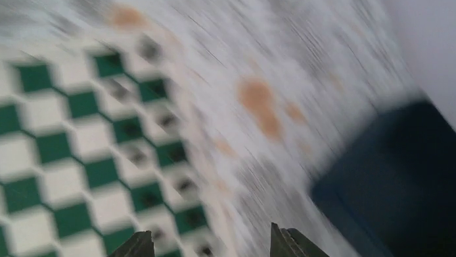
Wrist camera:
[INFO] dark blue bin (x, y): (406, 189)
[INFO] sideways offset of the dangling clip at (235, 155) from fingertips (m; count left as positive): No dangling clip in this image.
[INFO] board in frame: Yes.
